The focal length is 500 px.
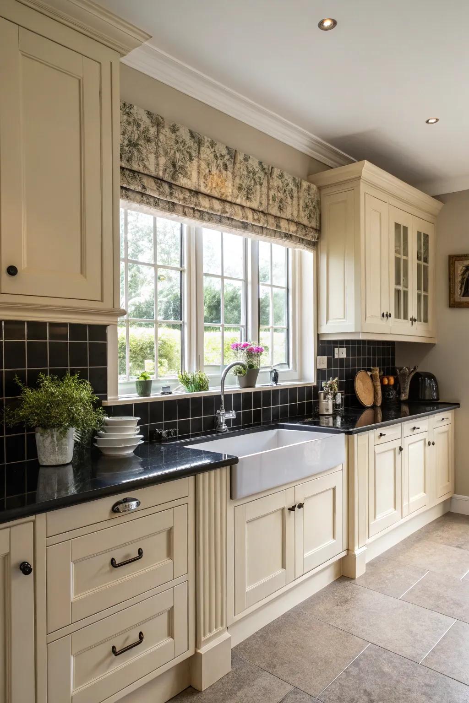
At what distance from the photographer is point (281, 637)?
2.22 metres

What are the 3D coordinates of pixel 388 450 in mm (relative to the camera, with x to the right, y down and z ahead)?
(964, 619, 3119)

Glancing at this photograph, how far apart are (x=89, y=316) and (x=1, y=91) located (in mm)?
773

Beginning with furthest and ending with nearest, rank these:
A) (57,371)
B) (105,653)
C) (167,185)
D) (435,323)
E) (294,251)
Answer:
(435,323) > (294,251) > (167,185) > (57,371) > (105,653)

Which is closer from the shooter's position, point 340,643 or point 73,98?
point 73,98

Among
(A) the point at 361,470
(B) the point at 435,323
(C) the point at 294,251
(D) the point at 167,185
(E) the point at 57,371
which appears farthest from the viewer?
(B) the point at 435,323

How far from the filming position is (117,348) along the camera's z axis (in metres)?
2.30

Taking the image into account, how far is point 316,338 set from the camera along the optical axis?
11.4 feet

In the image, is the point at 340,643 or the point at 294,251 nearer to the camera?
the point at 340,643

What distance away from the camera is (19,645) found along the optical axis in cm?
130

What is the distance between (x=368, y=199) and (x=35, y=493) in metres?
2.81

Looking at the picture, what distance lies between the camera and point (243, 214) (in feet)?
9.21

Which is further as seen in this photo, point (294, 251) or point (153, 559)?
point (294, 251)

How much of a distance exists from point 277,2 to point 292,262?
1695 millimetres

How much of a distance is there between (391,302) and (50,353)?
8.21 feet

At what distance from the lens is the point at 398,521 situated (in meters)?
3.22

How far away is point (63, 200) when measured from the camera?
174 cm

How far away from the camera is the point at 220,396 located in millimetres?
2705

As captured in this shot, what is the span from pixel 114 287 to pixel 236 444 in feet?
3.95

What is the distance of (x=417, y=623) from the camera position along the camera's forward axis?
236cm

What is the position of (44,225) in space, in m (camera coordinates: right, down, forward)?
(-0.64, -0.43, 1.68)

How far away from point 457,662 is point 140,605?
4.53ft

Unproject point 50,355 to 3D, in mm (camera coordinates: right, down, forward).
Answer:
(-734, 17, 1979)
